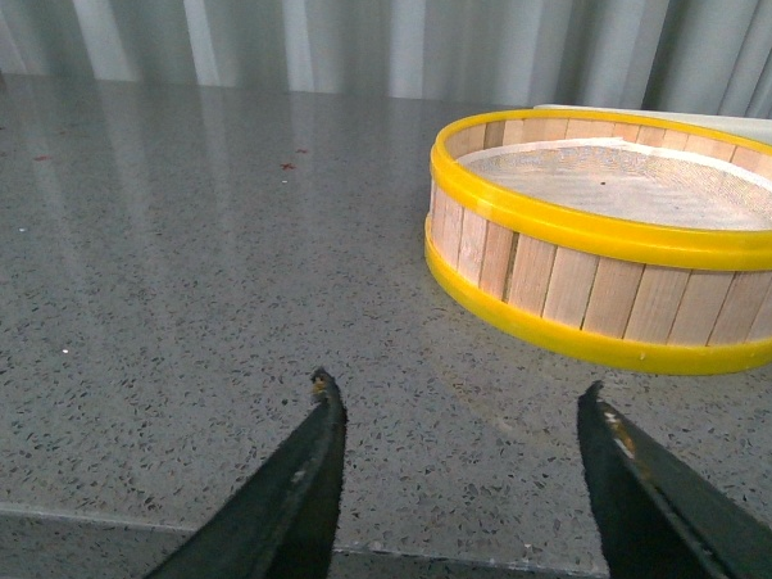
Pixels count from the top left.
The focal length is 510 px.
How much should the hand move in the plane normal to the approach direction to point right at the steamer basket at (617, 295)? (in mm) In the gripper's own frame, pointing the fingers straight at the steamer basket at (617, 295) calls for a shift of 76 mm to the right and 33 mm down.
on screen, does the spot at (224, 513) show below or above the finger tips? In the 2D image, the spot at (224, 513) is below the finger tips.
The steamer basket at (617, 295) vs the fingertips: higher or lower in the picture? The steamer basket at (617, 295) is higher in the picture.
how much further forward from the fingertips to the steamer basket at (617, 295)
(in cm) Around 10.5 cm to go.
